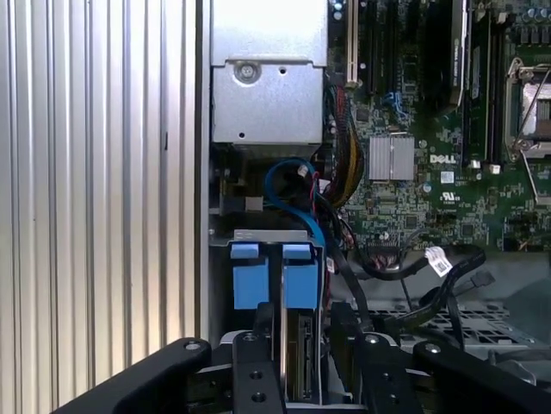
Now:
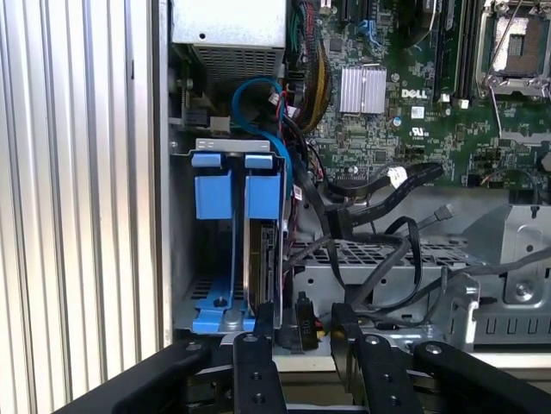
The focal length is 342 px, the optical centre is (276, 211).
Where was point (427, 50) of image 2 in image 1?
[454, 117]
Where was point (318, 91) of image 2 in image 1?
[351, 168]
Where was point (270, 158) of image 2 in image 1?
[308, 248]
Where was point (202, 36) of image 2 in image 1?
[242, 135]
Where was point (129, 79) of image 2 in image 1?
[163, 150]
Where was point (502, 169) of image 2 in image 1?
[540, 233]
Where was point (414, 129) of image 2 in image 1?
[445, 194]
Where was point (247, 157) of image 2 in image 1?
[285, 247]
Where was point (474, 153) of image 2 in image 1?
[509, 217]
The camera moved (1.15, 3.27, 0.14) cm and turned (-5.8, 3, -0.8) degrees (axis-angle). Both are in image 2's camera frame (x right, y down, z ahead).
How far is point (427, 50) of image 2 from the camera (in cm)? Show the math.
Match in image 1: (454, 117)
Lens distortion: small
Without the rotation = (454, 117) rotated by (5.8, -3, 0.8) degrees = (439, 84)
Disparity in y = 84 - 50 = 34 px
Pixels from centre = 84 - 211 = -127 px
Depth = (focal length * move down - pixels from centre * move ahead) / disparity = (342 * 3.27 - (-127) * 0.14) / 34 = (1118.34 - (-17.78)) / 34 = 1136.12 / 34 = 33.4 cm
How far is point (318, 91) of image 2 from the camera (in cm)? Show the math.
Match in image 1: (351, 168)
Lens distortion: small
Without the rotation = (351, 168) rotated by (5.8, -3, 0.8) degrees = (334, 134)
Disparity in y = 134 - 91 = 43 px
Pixels from centre = 134 - 211 = -77 px
Depth = (focal length * move down - pixels from centre * move ahead) / disparity = (342 * 3.27 - (-77) * 0.14) / 43 = (1118.34 - (-10.78)) / 43 = 1129.12 / 43 = 26.3 cm
